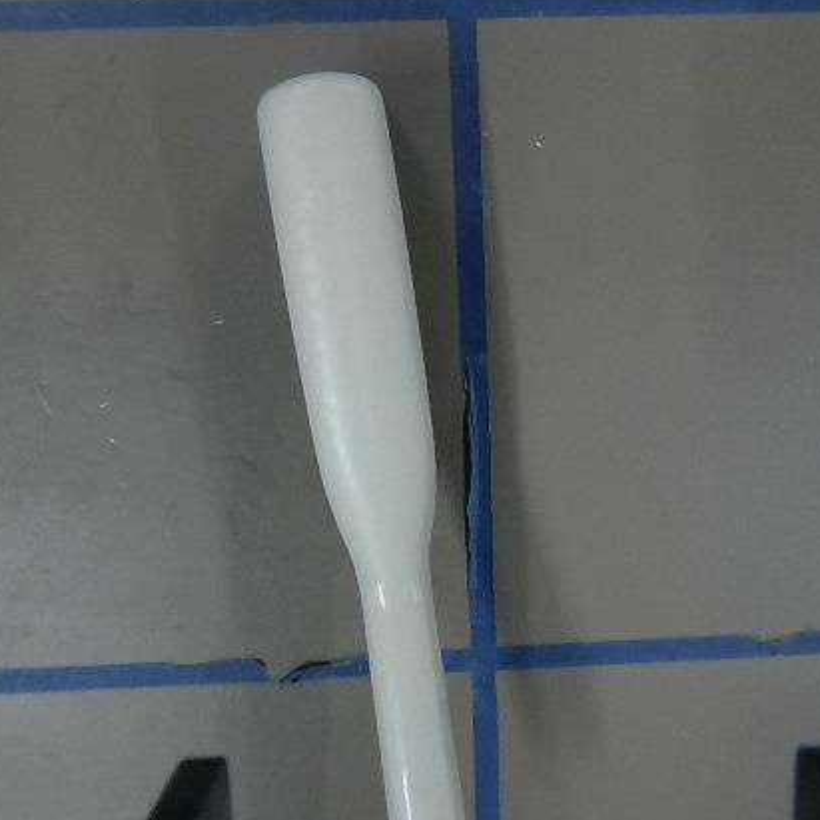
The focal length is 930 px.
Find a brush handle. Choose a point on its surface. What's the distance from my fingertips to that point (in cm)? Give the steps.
Where the fingertips would meet: pixel (506, 773), depth ≈ 16.0 cm
Brush handle: pixel (324, 132), depth ≈ 27.1 cm
Forward = object depth - fingertip depth = 27.1 - 16.0 = 11.1 cm
Right of the fingertips ≈ -4.5 cm
Down from the fingertips ≈ -14.8 cm
Straight-line distance = √(forward² + right² + down²) = √(11.1² + (-4.5)² + (-14.8)²) = 19.0 cm
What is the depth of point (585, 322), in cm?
33.6
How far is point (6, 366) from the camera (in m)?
0.332
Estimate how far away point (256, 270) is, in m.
0.329
